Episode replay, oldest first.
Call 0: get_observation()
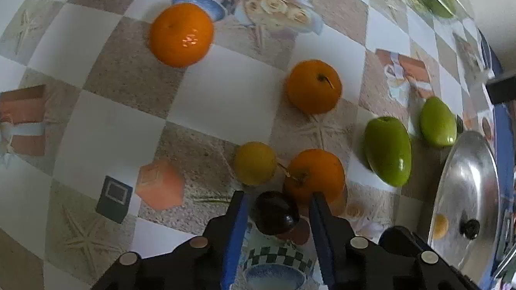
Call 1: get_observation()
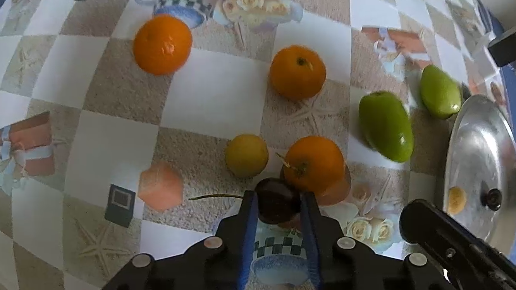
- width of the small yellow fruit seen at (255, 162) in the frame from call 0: 0.025 m
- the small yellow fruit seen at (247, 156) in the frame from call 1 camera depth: 0.132 m
